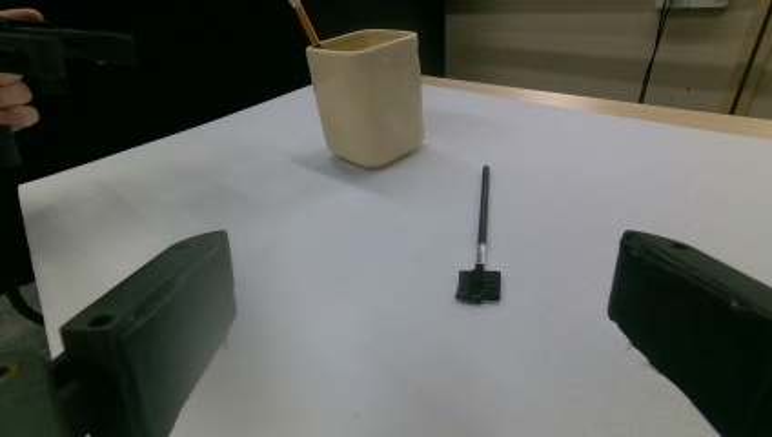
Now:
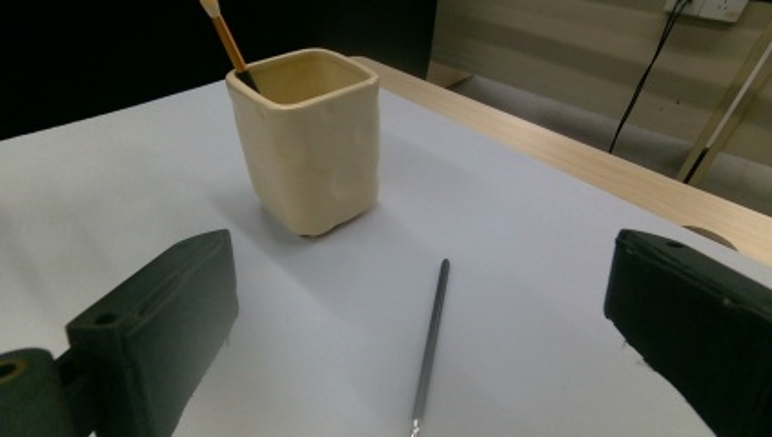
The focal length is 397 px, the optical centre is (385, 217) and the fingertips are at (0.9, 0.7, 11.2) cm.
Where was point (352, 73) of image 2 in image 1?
[396, 39]
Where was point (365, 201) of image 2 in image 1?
[415, 138]
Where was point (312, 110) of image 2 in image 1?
[373, 52]
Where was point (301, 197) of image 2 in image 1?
[368, 128]
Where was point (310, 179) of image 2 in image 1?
[374, 110]
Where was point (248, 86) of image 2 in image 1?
[321, 49]
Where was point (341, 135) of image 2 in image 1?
[395, 76]
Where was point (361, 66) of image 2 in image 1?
[401, 32]
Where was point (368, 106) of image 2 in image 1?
[412, 55]
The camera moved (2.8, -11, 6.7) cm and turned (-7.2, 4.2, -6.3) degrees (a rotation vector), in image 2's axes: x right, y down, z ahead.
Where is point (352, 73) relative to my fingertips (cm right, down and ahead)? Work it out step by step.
Match in image 1: (396, 39)
Lens distortion: small
Corrected for the turn = (396, 39) rotated by (7.2, -4.2, 6.3) degrees = (390, -24)
Parallax in y = -24 - 73 = -97 px
Pixels from centre = -24 - 217 = -241 px
Depth = (focal length · move down - pixels from centre · move ahead) / parallax = (397 · (-11) - (-241) · 6.7) / (-97) = (-4367 - (-1614.7)) / (-97) = -2752.3 / (-97) = 28.4 cm
Right of the camera = (x - centre x) · depth / focal length = (352 - 385) · 28.4 / 397 = -2.4 cm
Down from the camera = (y - centre y) · depth / focal length = (73 - 217) · 28.4 / 397 = -10.3 cm
Offset = (right, down, depth) - fingertips = (-2.4, -10.3, 28.4) - (0.9, 0.7, 11.2) = (-3.3, -11.0, 17.2) cm
Would closing now pinch that exact spot? no
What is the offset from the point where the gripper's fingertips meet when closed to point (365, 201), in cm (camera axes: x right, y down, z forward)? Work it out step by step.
Match in image 1: (415, 138)
Lens distortion: small
Corrected for the turn = (415, 138) rotated by (7.2, -4.2, 6.3) degrees = (398, 87)
Parallax in y = 87 - 201 = -114 px
Pixels from centre = 87 - 217 = -130 px
Depth = (focal length · move down - pixels from centre · move ahead) / parallax = (397 · (-11) - (-130) · 6.7) / (-114) = (-4367 - (-871)) / (-114) = -3496 / (-114) = 30.7 cm
Right of the camera = (x - centre x) · depth / focal length = (365 - 385) · 30.7 / 397 = -1.5 cm
Down from the camera = (y - centre y) · depth / focal length = (201 - 217) · 30.7 / 397 = -1.2 cm
Offset = (right, down, depth) - fingertips = (-1.5, -1.2, 30.7) - (0.9, 0.7, 11.2) = (-2.4, -1.9, 19.5) cm
Would closing now pinch that exact spot? no
